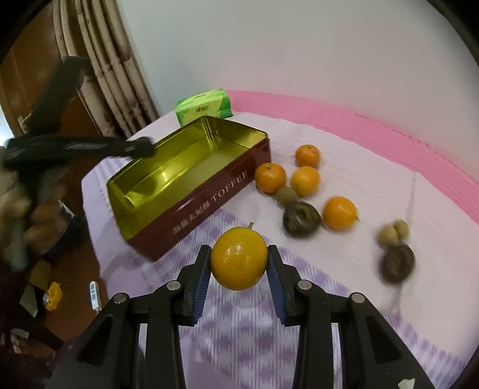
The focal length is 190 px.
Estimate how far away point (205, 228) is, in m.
0.225
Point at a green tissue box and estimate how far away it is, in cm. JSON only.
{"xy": [213, 103], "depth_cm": 38.6}
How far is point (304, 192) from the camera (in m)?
0.217
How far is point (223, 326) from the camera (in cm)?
14.5
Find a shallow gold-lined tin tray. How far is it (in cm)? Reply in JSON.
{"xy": [163, 195], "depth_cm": 28.1}
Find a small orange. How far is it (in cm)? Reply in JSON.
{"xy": [305, 180], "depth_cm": 21.1}
